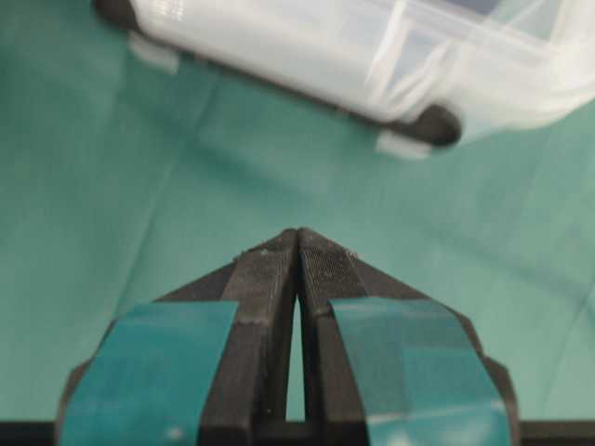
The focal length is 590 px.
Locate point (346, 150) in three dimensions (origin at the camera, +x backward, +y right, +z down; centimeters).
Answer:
(-33.4, 3.3, -3.9)

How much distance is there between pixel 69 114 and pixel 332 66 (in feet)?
0.643

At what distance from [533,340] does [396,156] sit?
0.433 ft

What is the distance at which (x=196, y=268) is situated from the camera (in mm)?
329

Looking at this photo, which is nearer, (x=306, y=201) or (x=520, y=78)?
(x=520, y=78)

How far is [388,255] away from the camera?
335 millimetres

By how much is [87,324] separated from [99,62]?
145mm

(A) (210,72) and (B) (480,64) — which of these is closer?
(B) (480,64)

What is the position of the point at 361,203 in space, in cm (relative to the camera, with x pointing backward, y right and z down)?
(-33.4, 4.2, -0.9)

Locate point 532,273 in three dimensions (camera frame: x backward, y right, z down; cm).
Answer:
(-33.9, 14.1, 3.1)

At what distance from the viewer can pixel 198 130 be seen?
330mm

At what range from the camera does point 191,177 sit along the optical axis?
0.330 meters

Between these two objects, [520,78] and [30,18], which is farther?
[30,18]

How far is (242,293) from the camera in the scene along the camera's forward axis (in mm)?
98

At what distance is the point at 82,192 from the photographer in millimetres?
327

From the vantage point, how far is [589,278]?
34.1 cm

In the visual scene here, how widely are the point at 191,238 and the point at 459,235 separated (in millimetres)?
151

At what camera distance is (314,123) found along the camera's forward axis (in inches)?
13.13

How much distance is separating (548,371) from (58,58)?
33.0 cm

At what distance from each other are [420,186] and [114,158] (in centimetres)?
17.2

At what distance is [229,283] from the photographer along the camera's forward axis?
10.2 centimetres
